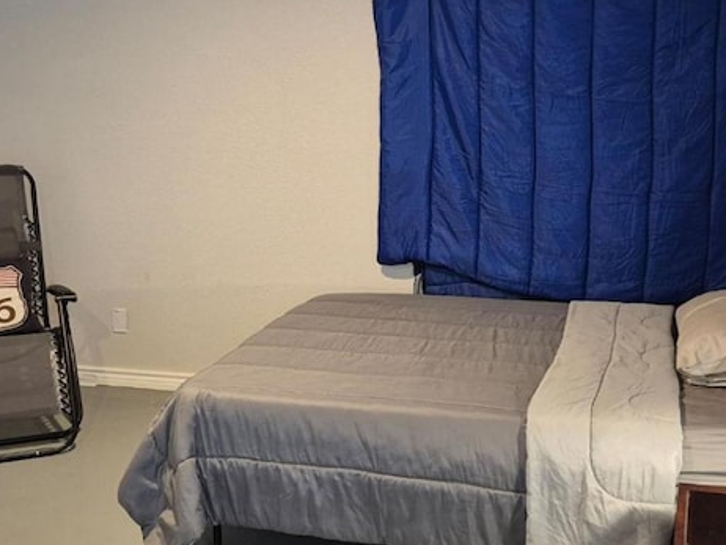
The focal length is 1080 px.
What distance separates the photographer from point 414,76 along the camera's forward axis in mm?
4059

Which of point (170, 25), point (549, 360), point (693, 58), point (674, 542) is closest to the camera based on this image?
point (674, 542)

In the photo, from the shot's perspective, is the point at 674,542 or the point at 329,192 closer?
the point at 674,542

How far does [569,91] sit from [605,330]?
98 cm

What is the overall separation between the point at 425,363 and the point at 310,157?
1.42 meters

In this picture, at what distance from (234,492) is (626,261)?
171cm

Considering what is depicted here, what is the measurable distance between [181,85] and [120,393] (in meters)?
1.33

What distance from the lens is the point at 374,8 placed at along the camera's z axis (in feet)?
13.4

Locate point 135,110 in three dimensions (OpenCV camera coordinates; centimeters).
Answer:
(-95, -67, 450)

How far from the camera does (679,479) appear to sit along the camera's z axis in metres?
2.57

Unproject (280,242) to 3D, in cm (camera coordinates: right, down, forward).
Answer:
(-34, -12, 440)

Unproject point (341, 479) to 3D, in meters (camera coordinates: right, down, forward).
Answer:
(-0.06, 0.55, 2.85)

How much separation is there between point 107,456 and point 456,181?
164cm

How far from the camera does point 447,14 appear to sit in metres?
3.97

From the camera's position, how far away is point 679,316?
3343 millimetres

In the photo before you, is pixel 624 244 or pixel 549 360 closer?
pixel 549 360

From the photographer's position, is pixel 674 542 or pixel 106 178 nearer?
pixel 674 542

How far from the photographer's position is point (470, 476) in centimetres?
273

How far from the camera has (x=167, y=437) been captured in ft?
9.90

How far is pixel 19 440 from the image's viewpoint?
3.97m

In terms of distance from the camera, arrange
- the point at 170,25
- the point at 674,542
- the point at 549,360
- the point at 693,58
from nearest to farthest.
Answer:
the point at 674,542 < the point at 549,360 < the point at 693,58 < the point at 170,25

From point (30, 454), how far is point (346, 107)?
5.81ft

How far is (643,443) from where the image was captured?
8.44 feet
